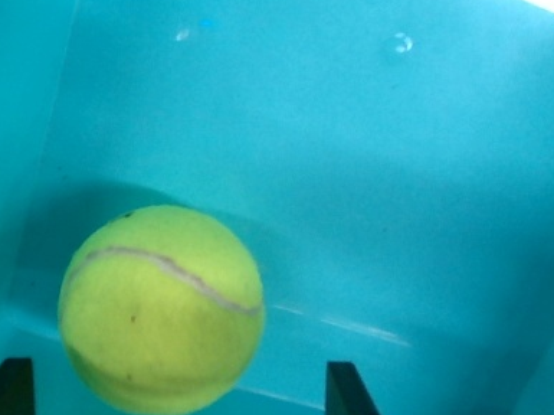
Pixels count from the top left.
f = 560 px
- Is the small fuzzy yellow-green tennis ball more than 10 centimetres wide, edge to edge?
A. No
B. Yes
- A
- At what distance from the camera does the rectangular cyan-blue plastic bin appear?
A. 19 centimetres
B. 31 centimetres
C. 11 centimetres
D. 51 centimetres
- A
